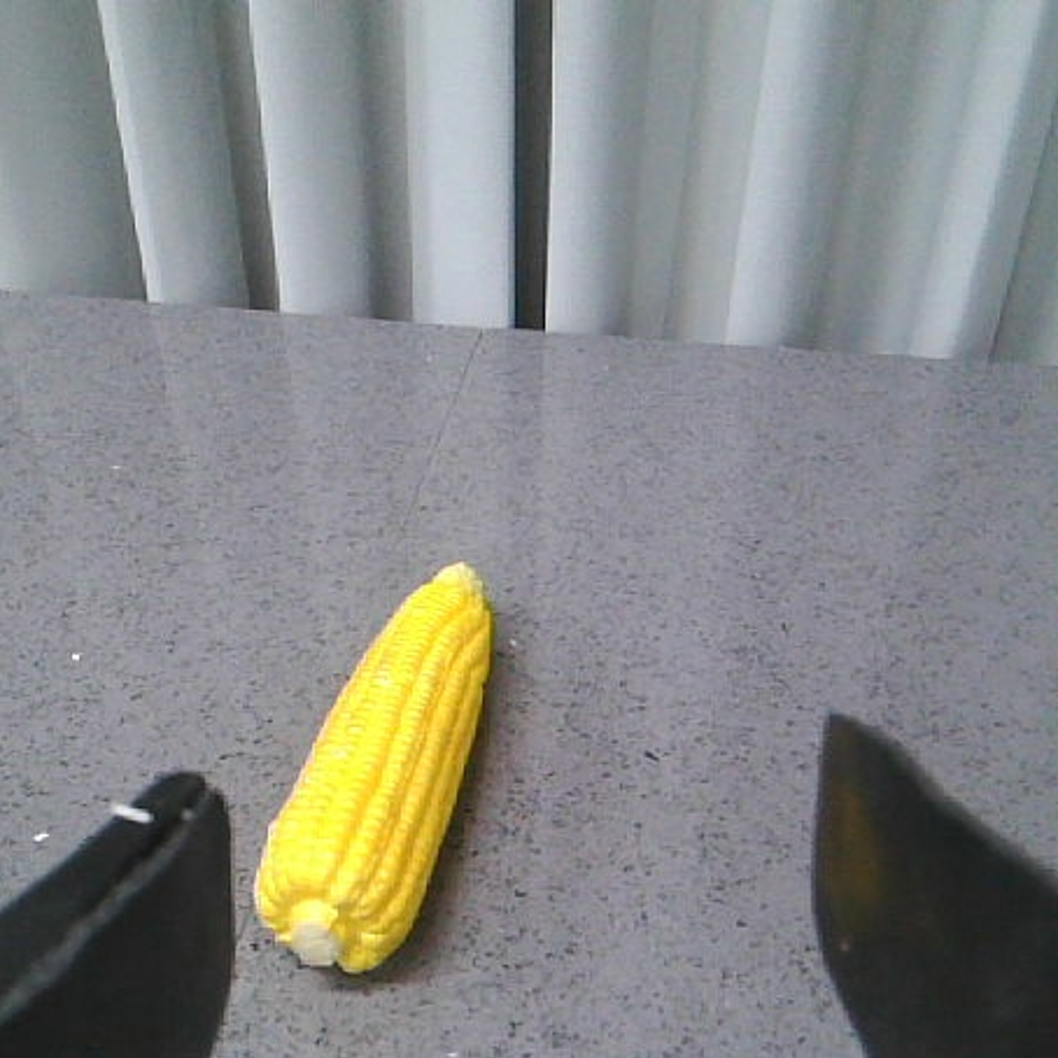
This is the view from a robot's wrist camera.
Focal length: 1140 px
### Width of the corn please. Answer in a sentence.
The real-world width of the corn is close to 0.049 meters.

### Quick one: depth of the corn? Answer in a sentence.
The corn lies at roughly 0.351 meters from the camera.

